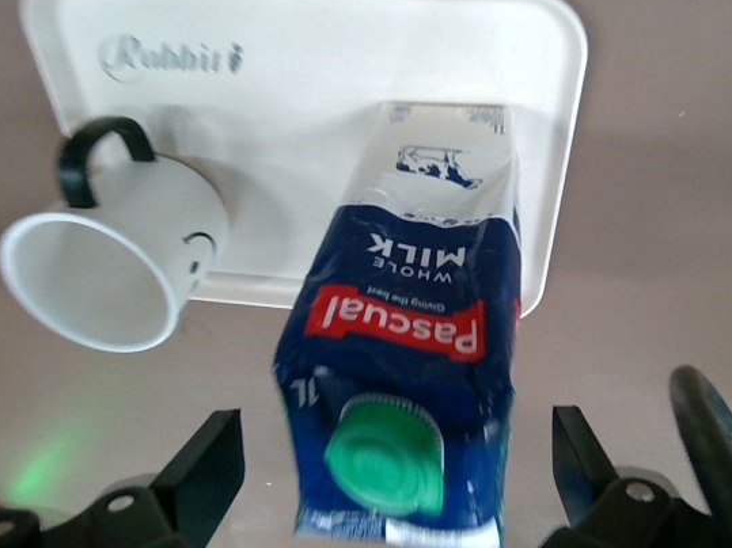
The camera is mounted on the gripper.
[request] Could you tell me how long the cup located at (107, 263) is in the real world?
[reply] about 4.7 inches
